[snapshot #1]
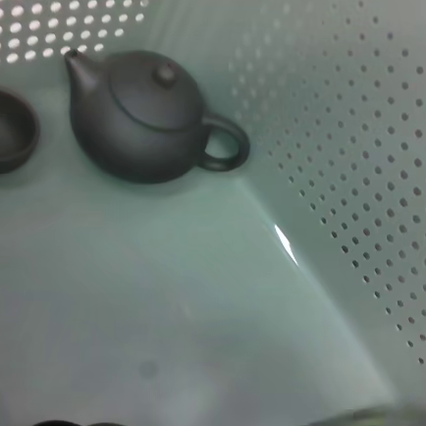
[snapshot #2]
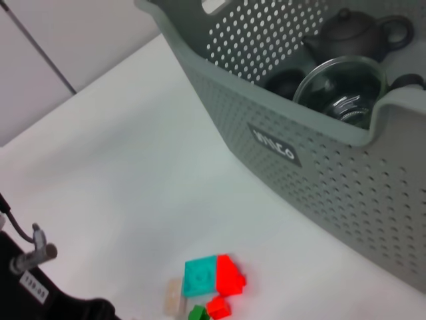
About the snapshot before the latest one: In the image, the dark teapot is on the left.
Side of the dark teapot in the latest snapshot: right.
